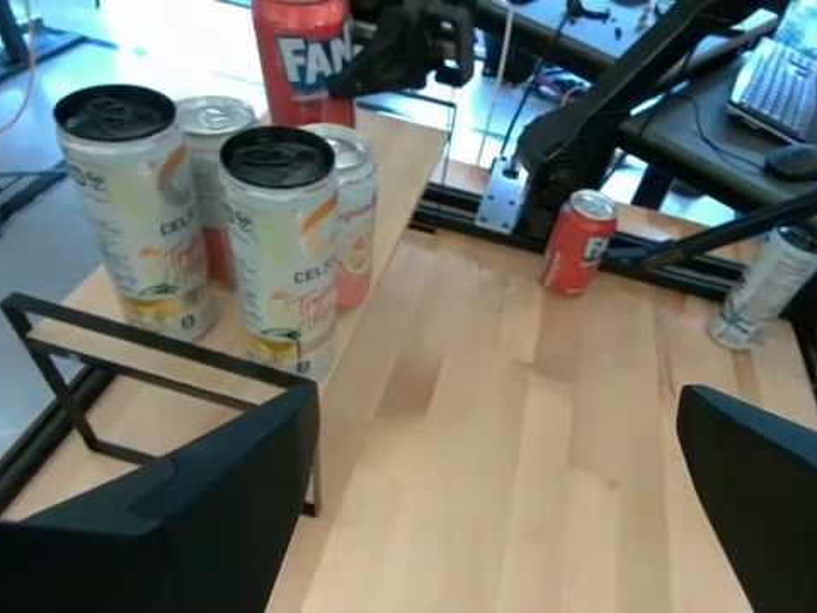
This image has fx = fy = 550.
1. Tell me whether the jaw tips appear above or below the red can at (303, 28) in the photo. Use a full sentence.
The jaw tips appear below the red can at (303, 28) in the photo.
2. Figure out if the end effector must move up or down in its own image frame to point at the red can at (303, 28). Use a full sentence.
In the camera picture, the vertical way to aim at the red can at (303, 28) is up.
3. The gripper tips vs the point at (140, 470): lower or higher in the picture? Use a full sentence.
The gripper tips are higher in the picture.
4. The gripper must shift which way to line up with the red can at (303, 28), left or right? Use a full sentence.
In the photo, the red can at (303, 28) is found to the left of the gripper.
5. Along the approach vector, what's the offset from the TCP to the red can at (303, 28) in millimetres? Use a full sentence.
Moving straight along its axis, the tool tip reaches the level of the red can at (303, 28) after 298 millimeters.
